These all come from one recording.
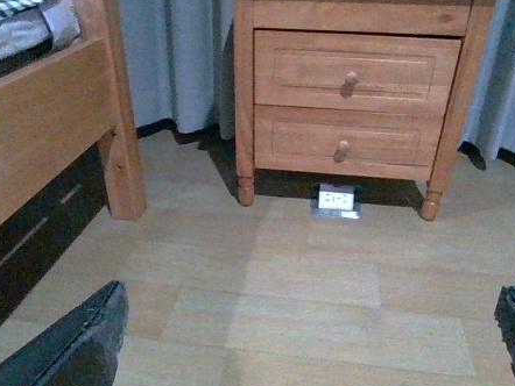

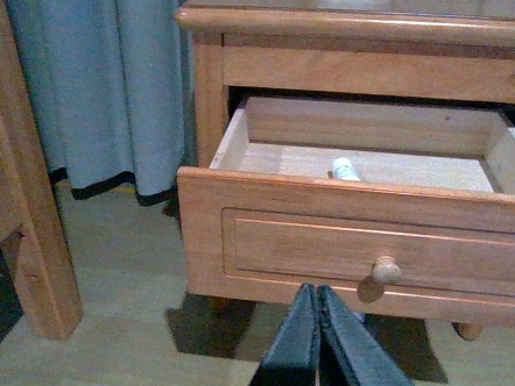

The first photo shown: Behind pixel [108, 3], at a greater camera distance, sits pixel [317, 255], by 15.2 cm.
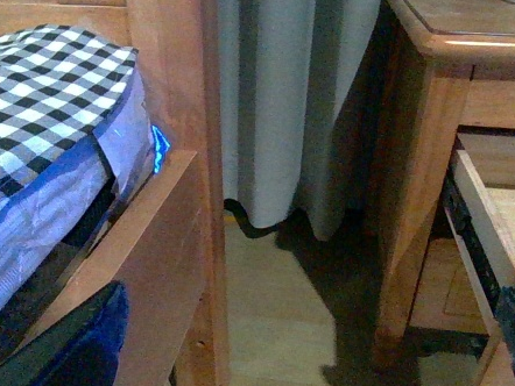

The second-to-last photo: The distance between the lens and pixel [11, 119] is 55.6 cm.
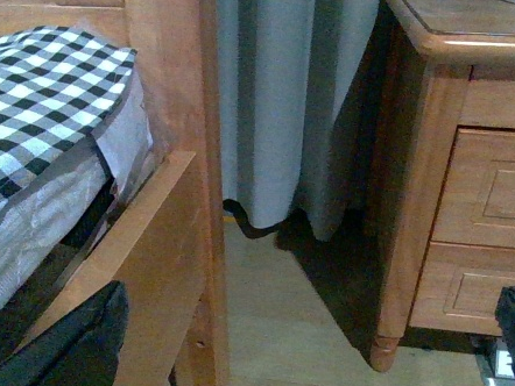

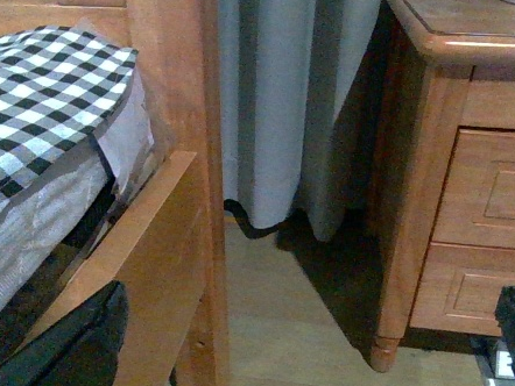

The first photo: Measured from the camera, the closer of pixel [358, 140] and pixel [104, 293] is pixel [104, 293].
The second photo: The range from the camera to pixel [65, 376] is 68.5 cm.
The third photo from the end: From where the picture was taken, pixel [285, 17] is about 73.1 cm away.
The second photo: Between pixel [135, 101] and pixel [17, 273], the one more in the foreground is pixel [17, 273].
